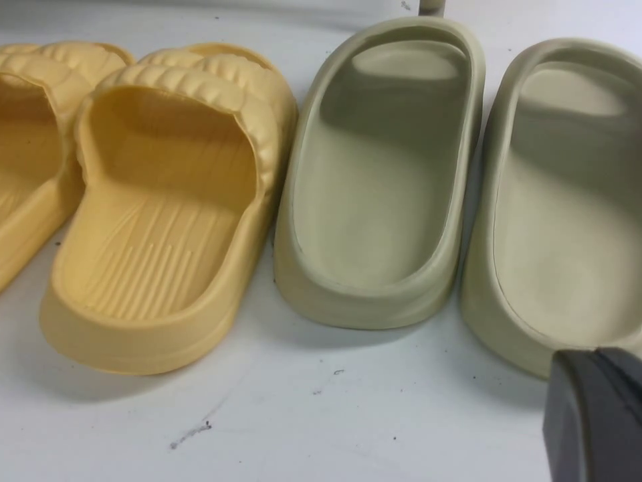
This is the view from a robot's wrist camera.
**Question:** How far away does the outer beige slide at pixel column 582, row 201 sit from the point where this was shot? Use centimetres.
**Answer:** Somewhere near 29.9 centimetres.

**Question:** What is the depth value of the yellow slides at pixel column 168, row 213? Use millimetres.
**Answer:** It's about 312 millimetres away.

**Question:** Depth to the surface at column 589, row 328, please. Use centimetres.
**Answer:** About 24.3 centimetres.

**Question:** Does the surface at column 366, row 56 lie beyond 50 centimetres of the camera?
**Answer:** no

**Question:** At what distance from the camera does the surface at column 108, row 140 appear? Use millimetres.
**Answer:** That's 331 millimetres.

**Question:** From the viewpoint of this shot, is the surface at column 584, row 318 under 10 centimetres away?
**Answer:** no

